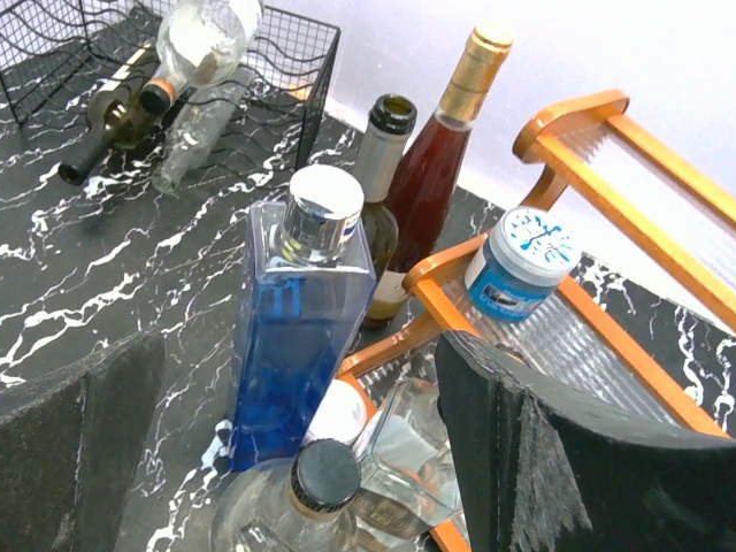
How close are the fingertips to the dark wine bottle at (422, 184), distance-wise? Give it in centimetres. Answer: 29.6 cm
Need the left-right offset of the blue bottle at (311, 278) wrt the fingertips. Give it in centimetres. Answer: 0.1 cm to the right
What's the approach distance from the fingertips to the blue bottle at (311, 278)? Give it in centimetres. Answer: 7.0 cm
